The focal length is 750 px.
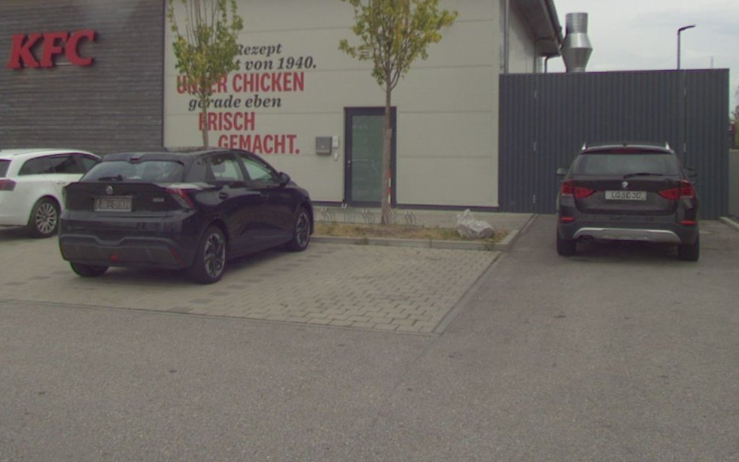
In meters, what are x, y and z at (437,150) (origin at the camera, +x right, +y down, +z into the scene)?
(1.54, -1.80, 17.11)

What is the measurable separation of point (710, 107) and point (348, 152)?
7817 mm

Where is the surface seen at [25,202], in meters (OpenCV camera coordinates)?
(-5.62, -0.45, 11.94)

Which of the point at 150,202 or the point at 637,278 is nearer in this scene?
the point at 150,202

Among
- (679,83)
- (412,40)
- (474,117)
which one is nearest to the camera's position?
(412,40)

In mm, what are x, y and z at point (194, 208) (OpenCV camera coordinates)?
(-1876, -235, 7946)

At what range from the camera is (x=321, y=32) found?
1762cm

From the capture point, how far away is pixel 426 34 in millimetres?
12175

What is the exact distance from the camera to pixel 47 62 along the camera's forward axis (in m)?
19.6

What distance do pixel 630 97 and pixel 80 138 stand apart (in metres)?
13.8

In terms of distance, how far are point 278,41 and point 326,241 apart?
7.99 metres

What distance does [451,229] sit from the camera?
1365 cm

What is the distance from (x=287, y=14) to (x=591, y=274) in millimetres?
11280

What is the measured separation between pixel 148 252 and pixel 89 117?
13.4 metres

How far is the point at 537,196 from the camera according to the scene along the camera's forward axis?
54.6 ft

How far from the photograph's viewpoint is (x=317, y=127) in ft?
58.7

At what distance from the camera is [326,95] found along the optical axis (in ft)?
58.2

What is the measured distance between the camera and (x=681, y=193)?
9428mm

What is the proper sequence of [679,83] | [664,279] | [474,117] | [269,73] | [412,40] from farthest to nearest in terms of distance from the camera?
[269,73], [474,117], [679,83], [412,40], [664,279]

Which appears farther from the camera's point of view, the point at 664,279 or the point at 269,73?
the point at 269,73

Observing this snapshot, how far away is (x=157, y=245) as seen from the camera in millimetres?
7700

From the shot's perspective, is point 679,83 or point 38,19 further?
point 38,19

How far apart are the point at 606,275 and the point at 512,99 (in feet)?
26.9
